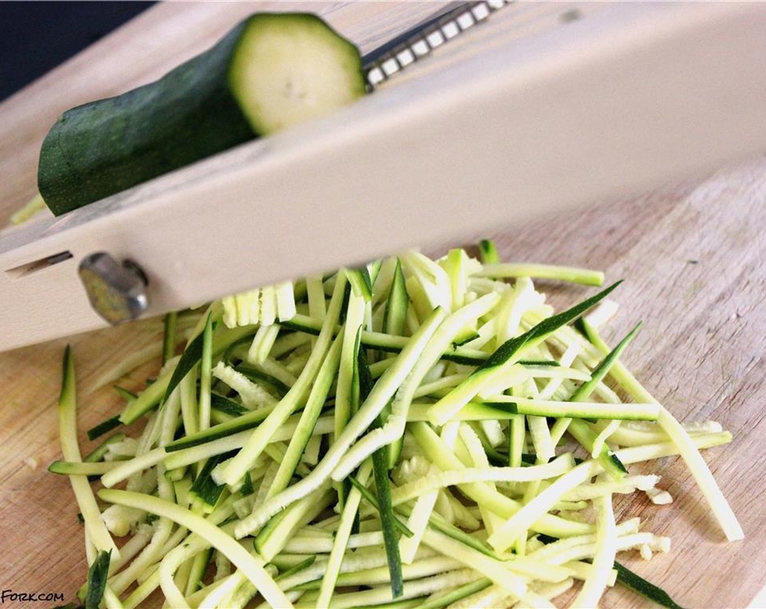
[request] Is it the case that the point at x=733, y=46 is closer to the camera than the cut end of zucchini? True or false?
[reply] true
[request] Is it the case that the point at x=232, y=132 is closer to the camera than the point at x=554, y=384? True or false?
[reply] true
[request] From this vantage point, how far off is the point at x=323, y=203? Measure in m. Roughly is fine.
[reply] 0.41 metres
[request] Estimate the true distance between the cut end of zucchini at x=293, y=71 and the point at x=554, y=384. Measure in m. Roughly is fine.
[reply] 0.20 metres
[request] How far are the point at x=232, y=132 and the point at x=323, y=203 from each other? Measure in m. Roughly is fine.
[reply] 0.07 metres
